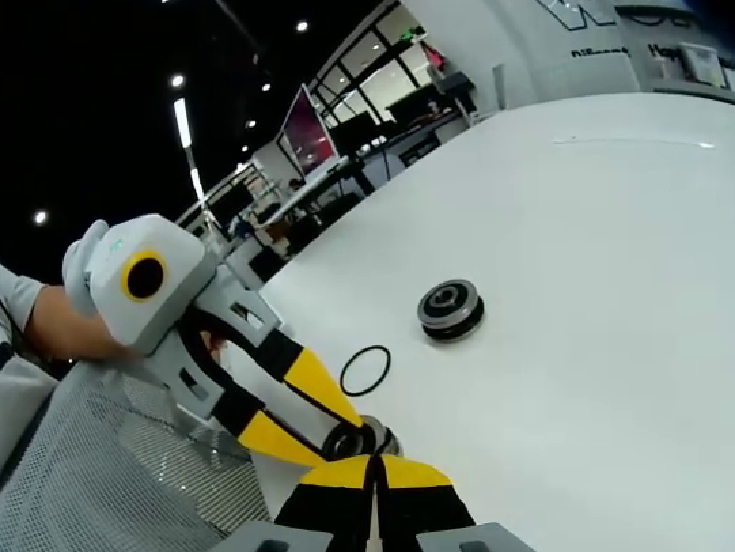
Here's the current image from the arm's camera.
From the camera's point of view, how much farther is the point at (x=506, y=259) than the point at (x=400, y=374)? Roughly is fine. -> Looks like 33 mm.
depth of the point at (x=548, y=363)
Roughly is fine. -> Somewhere near 119 mm.
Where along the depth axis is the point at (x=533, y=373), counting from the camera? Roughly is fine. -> Maybe 120 mm.
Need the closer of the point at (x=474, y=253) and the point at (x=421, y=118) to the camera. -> The point at (x=474, y=253) is nearer.
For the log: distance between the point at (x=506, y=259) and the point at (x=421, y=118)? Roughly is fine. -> Around 2531 mm, point to point.
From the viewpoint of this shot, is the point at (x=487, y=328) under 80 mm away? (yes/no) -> No
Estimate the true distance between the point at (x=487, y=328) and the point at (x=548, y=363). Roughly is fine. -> ~49 mm
